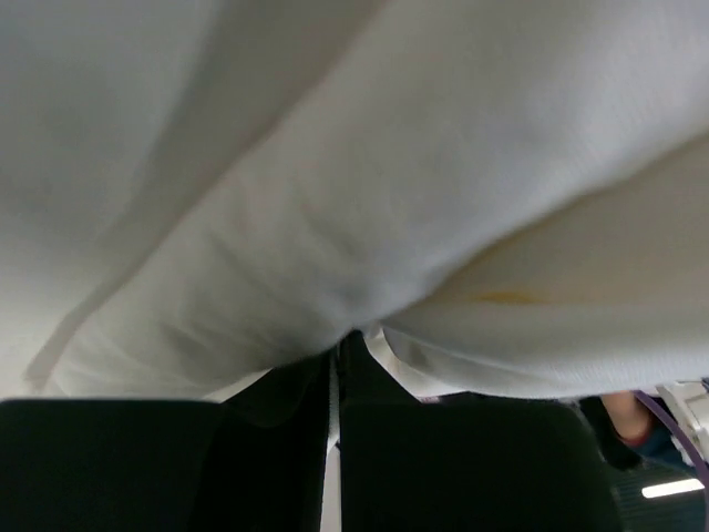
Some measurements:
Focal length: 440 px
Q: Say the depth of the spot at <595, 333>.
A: 88 mm
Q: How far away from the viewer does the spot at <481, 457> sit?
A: 31 mm
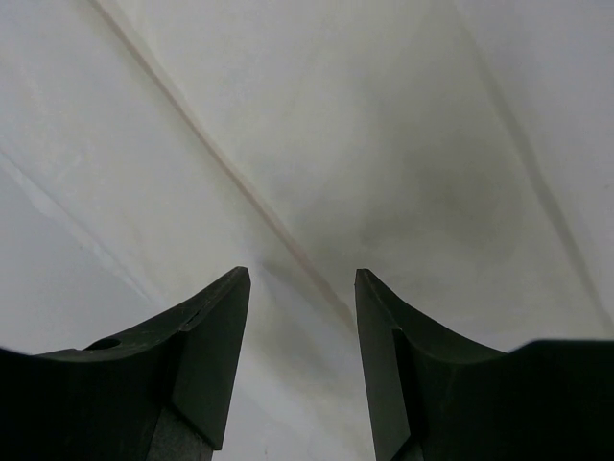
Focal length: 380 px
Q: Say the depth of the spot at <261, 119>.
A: 151 mm
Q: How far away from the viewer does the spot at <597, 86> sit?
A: 133 mm
